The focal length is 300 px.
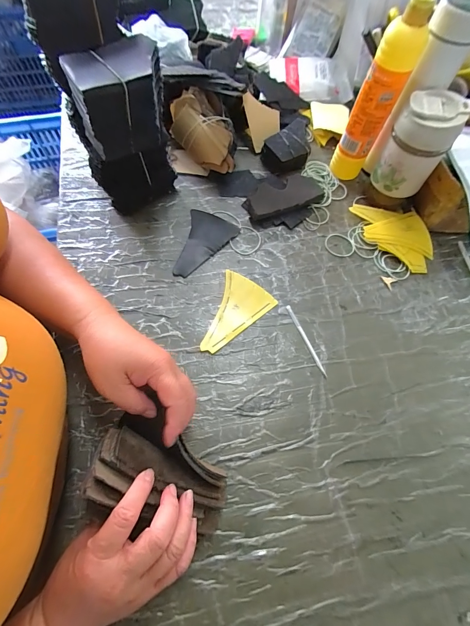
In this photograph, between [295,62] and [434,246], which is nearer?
[434,246]

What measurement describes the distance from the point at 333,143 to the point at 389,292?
1.055ft

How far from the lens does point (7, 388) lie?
21.2 centimetres

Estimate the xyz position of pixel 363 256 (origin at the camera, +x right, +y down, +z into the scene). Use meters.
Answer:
(0.201, -0.088, 0.474)

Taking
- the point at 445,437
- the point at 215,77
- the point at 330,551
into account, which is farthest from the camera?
the point at 215,77

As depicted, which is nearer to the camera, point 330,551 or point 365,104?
point 330,551

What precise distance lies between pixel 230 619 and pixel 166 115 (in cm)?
68.5

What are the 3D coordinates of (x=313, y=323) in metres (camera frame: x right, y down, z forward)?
(0.110, 0.014, 0.425)

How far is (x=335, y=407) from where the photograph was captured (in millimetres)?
377

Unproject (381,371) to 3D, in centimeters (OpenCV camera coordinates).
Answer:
(19.3, 7.7, 40.1)

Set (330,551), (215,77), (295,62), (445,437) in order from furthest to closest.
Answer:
(295,62)
(215,77)
(445,437)
(330,551)

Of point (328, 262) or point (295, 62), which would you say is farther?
point (295, 62)

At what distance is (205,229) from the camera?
1.561 feet

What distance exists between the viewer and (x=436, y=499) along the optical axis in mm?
339

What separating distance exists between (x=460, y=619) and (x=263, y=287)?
40.8cm

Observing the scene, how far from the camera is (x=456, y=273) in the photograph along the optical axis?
1.547 ft

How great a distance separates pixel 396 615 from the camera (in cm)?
29.4

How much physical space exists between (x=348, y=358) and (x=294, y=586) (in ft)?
0.828

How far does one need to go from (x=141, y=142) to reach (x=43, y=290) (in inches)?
9.11

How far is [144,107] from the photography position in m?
0.348

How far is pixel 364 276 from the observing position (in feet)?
1.507

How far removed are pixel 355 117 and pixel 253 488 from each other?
1.709 ft

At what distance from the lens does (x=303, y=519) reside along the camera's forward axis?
12.75 inches
